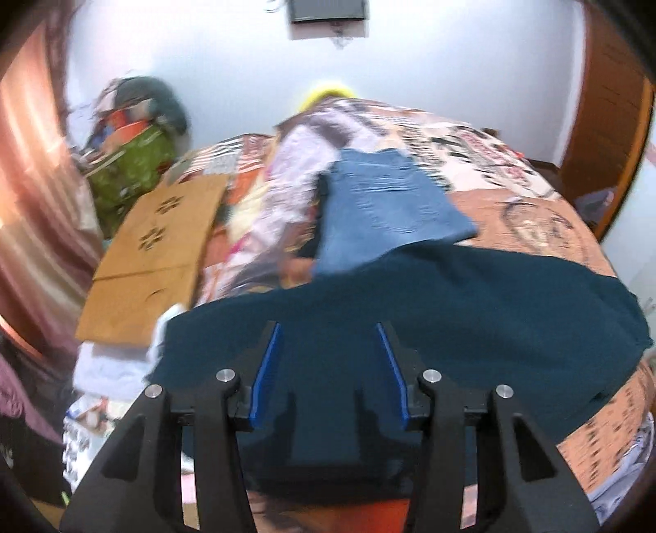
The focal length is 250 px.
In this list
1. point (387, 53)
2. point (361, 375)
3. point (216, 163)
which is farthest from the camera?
point (387, 53)

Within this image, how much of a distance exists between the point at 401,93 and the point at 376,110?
2.939 ft

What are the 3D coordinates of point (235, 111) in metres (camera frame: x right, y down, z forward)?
(-0.555, -0.912, 1.223)

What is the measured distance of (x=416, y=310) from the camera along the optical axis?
0.235m

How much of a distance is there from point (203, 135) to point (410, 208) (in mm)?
1482

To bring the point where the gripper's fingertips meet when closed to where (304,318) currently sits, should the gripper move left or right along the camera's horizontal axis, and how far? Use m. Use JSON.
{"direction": "left", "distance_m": 0.026}

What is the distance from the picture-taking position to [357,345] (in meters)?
0.228

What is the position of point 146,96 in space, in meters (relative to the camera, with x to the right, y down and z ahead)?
(-0.989, -0.918, 0.858)

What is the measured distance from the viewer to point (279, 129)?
2.289 ft

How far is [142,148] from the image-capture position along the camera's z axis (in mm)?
930

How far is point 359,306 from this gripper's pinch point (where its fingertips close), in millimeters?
133

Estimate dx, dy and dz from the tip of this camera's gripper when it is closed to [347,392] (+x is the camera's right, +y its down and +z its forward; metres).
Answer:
(0.016, 0.075, 0.065)

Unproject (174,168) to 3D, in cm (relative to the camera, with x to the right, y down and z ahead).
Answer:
(-61.3, -38.1, 80.7)

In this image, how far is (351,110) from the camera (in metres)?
0.618

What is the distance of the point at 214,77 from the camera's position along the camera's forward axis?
1.025m

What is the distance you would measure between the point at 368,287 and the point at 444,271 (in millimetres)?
85

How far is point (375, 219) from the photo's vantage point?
0.379 meters

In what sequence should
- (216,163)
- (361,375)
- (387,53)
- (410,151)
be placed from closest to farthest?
1. (361,375)
2. (410,151)
3. (216,163)
4. (387,53)

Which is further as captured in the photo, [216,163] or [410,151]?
[216,163]

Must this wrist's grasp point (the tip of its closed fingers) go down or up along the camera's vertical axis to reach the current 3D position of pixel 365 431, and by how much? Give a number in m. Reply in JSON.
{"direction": "down", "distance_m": 0.098}

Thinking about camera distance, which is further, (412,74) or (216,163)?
(412,74)

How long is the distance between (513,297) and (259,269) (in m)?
0.321

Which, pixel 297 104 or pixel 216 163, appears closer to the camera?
pixel 216 163

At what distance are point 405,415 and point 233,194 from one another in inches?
29.95

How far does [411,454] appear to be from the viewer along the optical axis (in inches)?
5.75

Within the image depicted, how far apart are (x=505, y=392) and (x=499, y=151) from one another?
0.703 metres

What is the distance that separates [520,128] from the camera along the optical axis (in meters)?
1.338
